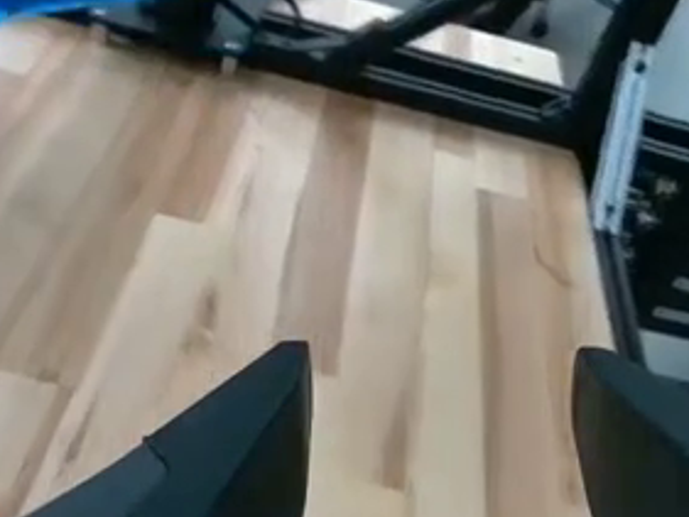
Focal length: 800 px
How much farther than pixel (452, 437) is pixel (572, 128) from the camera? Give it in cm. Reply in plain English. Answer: Estimated 22.8 cm.
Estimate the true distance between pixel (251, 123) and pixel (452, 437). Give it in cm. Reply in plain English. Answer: I get 29.8 cm.
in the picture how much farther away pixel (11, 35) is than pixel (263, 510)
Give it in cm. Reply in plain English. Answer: About 55.3 cm.
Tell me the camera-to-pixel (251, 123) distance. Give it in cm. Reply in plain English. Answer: Around 61.6 cm.
